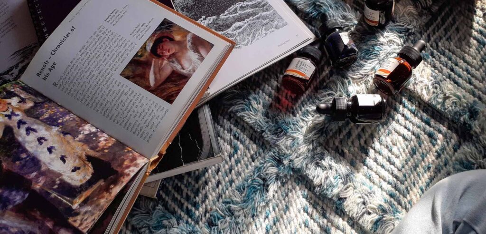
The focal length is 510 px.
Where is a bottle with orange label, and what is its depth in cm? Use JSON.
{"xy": [398, 69], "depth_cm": 69.5}
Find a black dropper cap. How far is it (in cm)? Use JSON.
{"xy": [335, 109], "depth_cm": 68.5}
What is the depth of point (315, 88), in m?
0.728
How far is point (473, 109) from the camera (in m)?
0.690
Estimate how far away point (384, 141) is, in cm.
70.2
